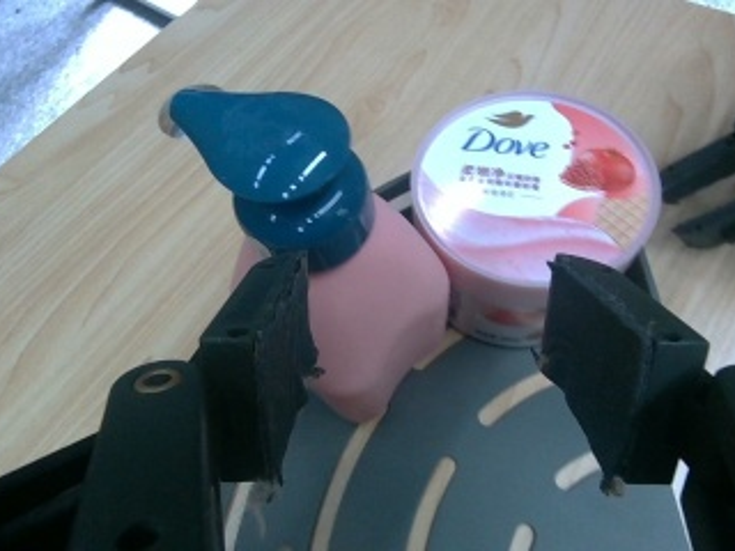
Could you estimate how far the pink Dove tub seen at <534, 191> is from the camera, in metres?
0.19 m
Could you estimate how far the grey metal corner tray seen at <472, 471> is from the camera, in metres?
0.22 m
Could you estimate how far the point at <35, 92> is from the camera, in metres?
1.34 m
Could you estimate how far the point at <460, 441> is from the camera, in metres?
0.22 m
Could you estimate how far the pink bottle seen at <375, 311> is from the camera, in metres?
0.16 m
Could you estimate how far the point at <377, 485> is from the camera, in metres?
0.22 m
